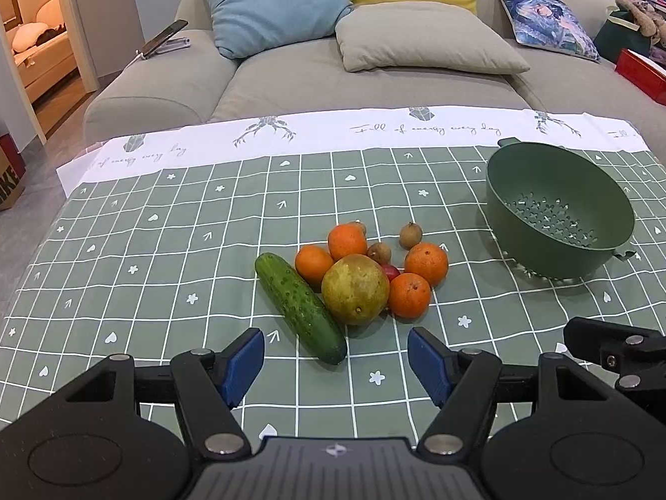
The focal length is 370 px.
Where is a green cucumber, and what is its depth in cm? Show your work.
Position in the image: (290, 292)
Edge pixels: (285, 318), (317, 296)
Apparent span = √((317 − 285)² + (318 − 296)²) = 39 px
Actual span ≈ 3.6 cm
Depth = focal length × actual span ÷ apparent span = 370 × 3.6 ÷ 39 = 34.2 cm
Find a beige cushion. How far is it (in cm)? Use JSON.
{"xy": [421, 35], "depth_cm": 76.3}
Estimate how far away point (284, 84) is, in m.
0.783
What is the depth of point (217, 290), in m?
0.390
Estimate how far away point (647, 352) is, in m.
0.087
